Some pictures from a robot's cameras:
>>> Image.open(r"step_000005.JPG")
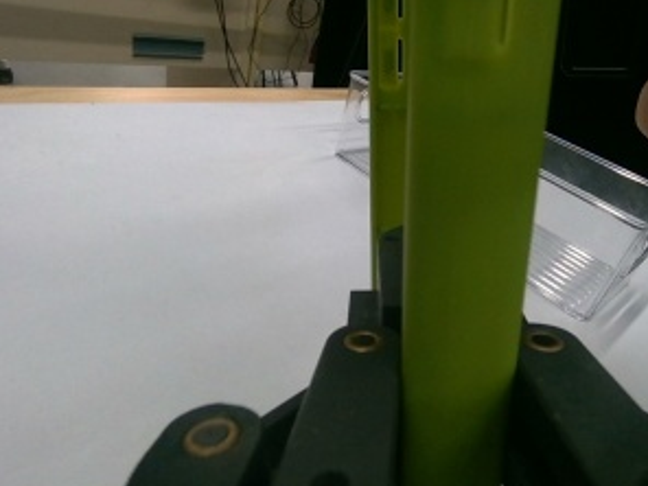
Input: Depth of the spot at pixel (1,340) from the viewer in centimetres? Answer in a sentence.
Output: The spot at pixel (1,340) appears at a camera distance of 19.7cm.
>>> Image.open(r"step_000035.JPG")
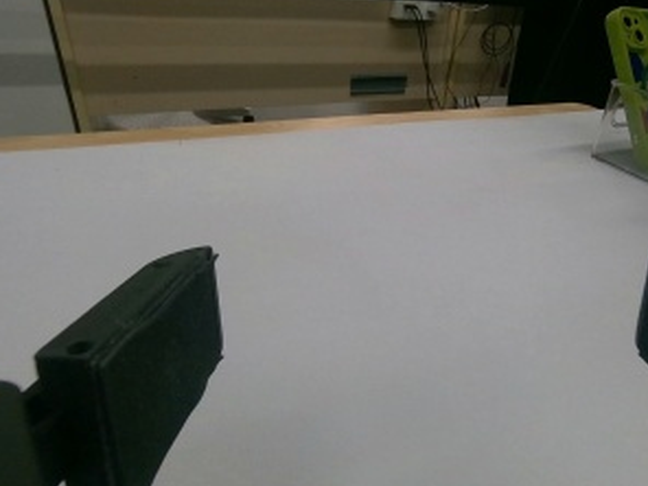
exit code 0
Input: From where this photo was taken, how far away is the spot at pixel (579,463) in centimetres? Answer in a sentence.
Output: The range from the camera to the spot at pixel (579,463) is 16.3cm.
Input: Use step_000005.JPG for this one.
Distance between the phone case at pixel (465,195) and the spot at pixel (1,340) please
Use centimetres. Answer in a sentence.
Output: The segment joining the phone case at pixel (465,195) and the spot at pixel (1,340) has a length of 20.4cm.
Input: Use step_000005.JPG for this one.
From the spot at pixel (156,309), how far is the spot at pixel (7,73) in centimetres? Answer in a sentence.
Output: Between the spot at pixel (156,309) and the spot at pixel (7,73), the distance is 199.1cm.
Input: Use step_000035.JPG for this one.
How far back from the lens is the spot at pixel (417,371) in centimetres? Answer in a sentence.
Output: Measured from the camera, the spot at pixel (417,371) is 20.1cm away.
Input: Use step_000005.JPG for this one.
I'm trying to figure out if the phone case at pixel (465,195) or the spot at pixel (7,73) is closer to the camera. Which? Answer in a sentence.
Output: Comparing the phone case at pixel (465,195) with the spot at pixel (7,73), the nearer to the camera is the phone case at pixel (465,195).
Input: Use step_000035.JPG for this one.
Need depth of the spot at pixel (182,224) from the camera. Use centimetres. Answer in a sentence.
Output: The camera is separated from the spot at pixel (182,224) by 30.1cm.
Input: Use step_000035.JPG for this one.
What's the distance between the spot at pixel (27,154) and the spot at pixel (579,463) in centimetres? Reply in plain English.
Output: Straight-line distance, the spot at pixel (27,154) to the spot at pixel (579,463): 40.8cm.
